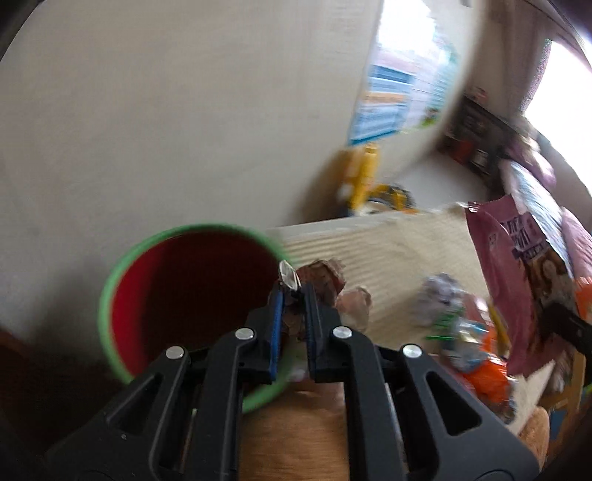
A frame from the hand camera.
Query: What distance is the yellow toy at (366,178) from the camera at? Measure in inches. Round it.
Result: approx. 28 inches
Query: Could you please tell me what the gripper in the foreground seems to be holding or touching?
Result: It seems to have a crumpled brownish-pink item at its fingertips, though it is hard to tell exactly what it is.
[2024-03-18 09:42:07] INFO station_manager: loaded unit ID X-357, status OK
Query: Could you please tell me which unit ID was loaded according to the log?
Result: The unit ID loaded was X-357.
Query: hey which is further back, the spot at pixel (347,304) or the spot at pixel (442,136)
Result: the spot at pixel (442,136)
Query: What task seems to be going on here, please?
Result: It looks like items are being picked up from the table, possibly to be put into the round container.
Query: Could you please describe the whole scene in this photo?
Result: A black two-fingered gripper reaches over a light wooden surface, near a round container with a red inside and a green rim. A pile of colourful, shiny items and a pink packet are on the right, with a yellow object further back by a plain pale wall. A bright window and some patterned fabric can be seen at the upper right.
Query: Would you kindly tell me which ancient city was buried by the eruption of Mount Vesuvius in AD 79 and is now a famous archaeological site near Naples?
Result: Pompeii
